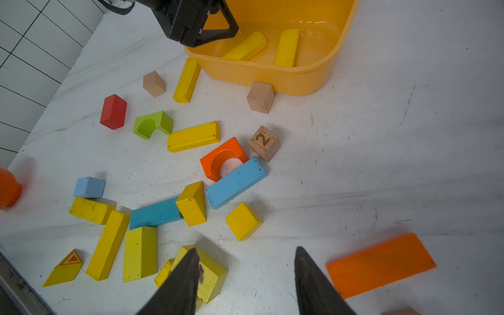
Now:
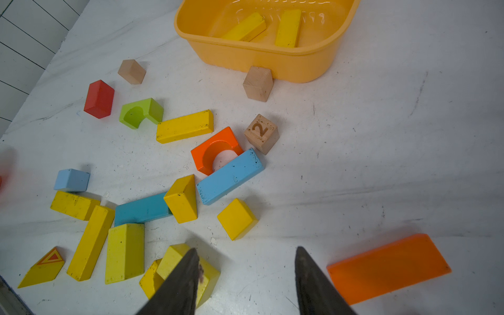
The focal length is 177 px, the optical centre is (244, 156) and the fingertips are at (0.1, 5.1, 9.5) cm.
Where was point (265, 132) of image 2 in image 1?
[268, 141]
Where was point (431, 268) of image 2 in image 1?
[418, 263]
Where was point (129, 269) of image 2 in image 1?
[145, 269]
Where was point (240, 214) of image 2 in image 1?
[246, 217]
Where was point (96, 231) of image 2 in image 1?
[113, 234]
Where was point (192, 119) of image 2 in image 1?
[200, 130]
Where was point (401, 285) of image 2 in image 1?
[392, 280]
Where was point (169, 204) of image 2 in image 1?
[180, 209]
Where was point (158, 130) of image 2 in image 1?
[168, 140]
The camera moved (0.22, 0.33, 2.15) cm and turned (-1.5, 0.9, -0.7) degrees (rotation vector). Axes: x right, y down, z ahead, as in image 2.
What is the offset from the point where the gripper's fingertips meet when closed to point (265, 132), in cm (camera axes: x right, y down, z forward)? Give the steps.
In image 1: (268, 141)
Lens distortion: small
With the camera's turn undone = (268, 141) rotated by (1.5, -0.9, 0.7) degrees = (265, 137)
Disparity in y = 137 − 132 = 5 px, too small to triangulate
Estimated depth ≈ 20.8 cm
Right of the camera = (x − centre x) × depth / focal length = (265 − 244) × 20.8 / 177 = 2.5 cm
Down from the camera = (y − centre y) × depth / focal length = (132 − 156) × 20.8 / 177 = -2.8 cm
Offset = (right, down, depth) − fingertips = (2.5, -2.8, 20.8) − (0.1, 5.1, 9.5) = (2.4, -7.9, 11.3) cm
Between the fingers? no
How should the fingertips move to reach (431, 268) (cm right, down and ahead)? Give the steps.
In image 1: (418, 263)
Lens distortion: small
With the camera's turn undone = (418, 263) rotated by (1.5, -0.9, 0.7) degrees = (409, 257)
Disparity in x = 409 − 431 = -22 px
Pixels from centre = 409 − 244 = 165 px
Depth = (focal length × move right − pixels from centre × move ahead) / disparity = (177 × 0.22 − 165 × 2.15) / (-22) = (38.94 − 354.75) / (-22) = -315.81 / (-22) = 14.4 cm
Right of the camera ≈ 15.3 cm
Down from the camera ≈ 8.5 cm
Offset = (right, down, depth) − fingertips = (15.3, 8.5, 14.4) − (0.1, 5.1, 9.5) = (15.2, 3.4, 4.9) cm
Between the fingers? no
